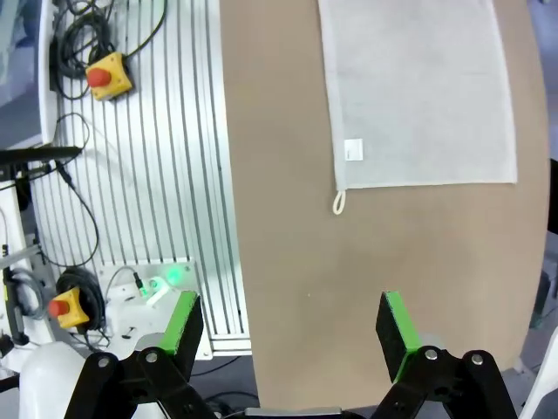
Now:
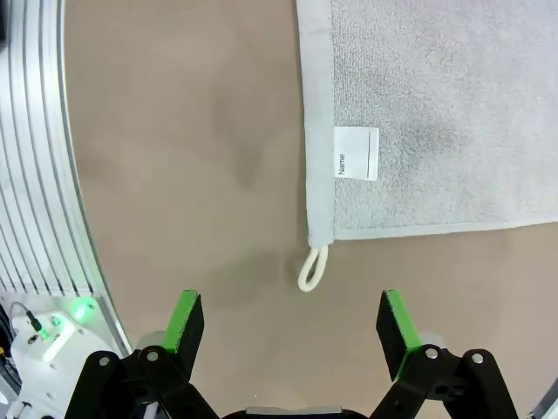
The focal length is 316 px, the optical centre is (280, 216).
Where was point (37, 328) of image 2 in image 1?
[140, 286]
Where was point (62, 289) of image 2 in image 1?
[162, 260]
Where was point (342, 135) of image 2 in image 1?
[347, 143]
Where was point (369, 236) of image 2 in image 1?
[363, 186]
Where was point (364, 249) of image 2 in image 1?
[362, 193]
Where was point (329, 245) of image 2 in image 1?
[345, 190]
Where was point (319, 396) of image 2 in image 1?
[347, 294]
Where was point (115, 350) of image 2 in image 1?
hidden
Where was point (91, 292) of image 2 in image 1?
[188, 260]
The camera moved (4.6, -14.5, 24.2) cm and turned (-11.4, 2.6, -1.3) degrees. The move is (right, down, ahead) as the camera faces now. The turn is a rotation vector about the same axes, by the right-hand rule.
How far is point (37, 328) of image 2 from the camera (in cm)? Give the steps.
In image 1: (140, 286)
Lens distortion: too large to triangulate
Depth ≈ 34.2 cm
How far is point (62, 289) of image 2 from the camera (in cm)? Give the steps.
In image 1: (162, 260)
Lens distortion: too large to triangulate
Depth ≈ 38.2 cm
